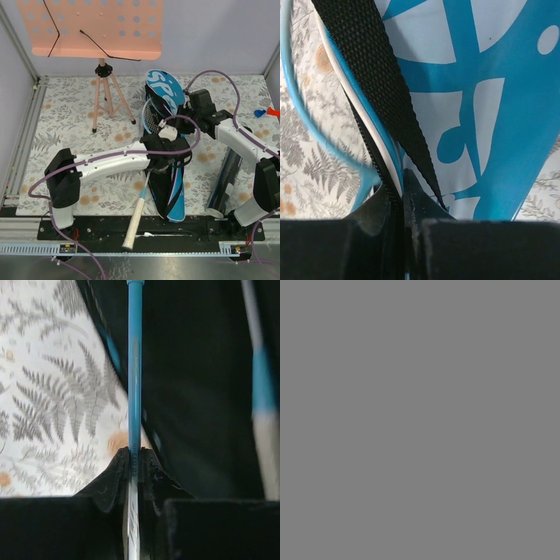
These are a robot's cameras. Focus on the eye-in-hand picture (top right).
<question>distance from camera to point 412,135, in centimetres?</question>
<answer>around 12.8 cm</answer>
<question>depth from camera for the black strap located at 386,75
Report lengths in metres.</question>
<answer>around 0.114 m</answer>
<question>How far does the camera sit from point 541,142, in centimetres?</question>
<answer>around 22.7 cm</answer>
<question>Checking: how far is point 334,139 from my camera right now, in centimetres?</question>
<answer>around 35.4 cm</answer>
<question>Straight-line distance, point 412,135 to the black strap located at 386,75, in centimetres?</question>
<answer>around 3.2 cm</answer>
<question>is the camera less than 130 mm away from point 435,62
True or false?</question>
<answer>false</answer>
